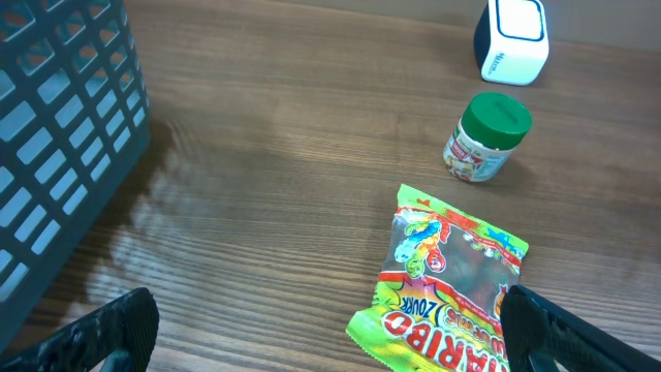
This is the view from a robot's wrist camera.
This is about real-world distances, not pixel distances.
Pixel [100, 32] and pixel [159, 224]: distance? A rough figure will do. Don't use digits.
Seventeen centimetres
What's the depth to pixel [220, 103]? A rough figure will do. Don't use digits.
Forty-four centimetres
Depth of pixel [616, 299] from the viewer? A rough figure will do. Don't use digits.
Thirty-three centimetres
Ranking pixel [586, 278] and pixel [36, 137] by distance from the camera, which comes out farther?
Pixel [586, 278]
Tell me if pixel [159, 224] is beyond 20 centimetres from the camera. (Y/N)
Y
